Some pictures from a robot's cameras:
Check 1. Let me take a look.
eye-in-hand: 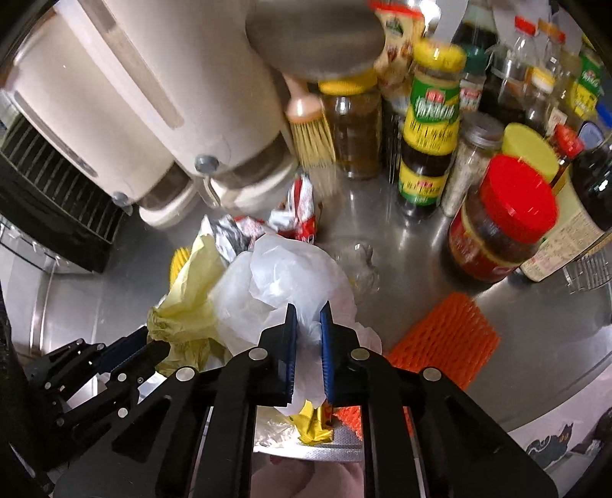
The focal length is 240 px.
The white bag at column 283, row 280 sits 124 millimetres from the camera.
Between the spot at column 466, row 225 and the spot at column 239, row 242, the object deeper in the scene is the spot at column 239, row 242.
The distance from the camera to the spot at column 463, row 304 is 165 millimetres.
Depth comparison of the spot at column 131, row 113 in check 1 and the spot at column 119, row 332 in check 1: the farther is the spot at column 119, row 332 in check 1.
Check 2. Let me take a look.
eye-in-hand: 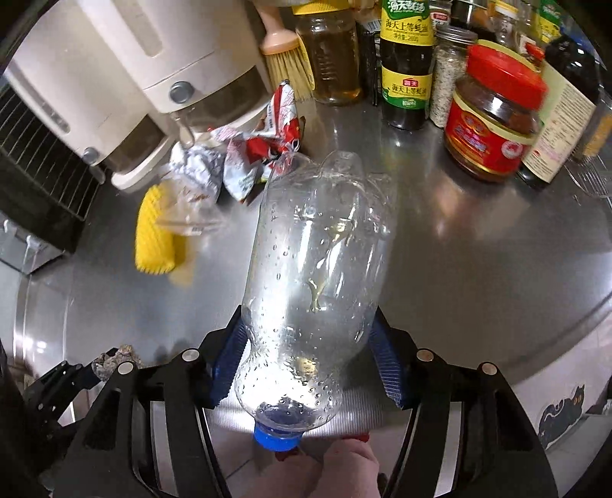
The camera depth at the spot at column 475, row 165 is 153 millimetres.
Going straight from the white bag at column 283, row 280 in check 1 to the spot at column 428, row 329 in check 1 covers 131 millimetres.
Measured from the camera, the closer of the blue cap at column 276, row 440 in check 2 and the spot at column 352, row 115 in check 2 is the blue cap at column 276, row 440 in check 2.
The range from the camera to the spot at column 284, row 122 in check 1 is 255 millimetres.
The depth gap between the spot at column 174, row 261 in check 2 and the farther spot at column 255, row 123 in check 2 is 60 millimetres.
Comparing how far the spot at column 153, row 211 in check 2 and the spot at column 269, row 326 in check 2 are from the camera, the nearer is the spot at column 269, row 326 in check 2.
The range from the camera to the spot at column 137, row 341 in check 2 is 181 millimetres.
